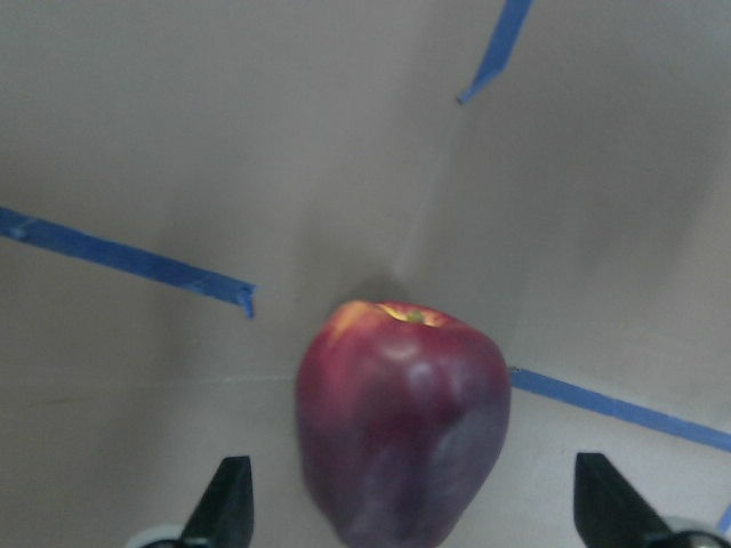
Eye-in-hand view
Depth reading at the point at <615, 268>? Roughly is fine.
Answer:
0.24m.
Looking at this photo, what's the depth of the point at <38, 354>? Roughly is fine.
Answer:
Looks like 0.20m.
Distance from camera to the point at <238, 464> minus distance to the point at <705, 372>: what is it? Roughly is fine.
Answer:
Around -0.13m, I think.
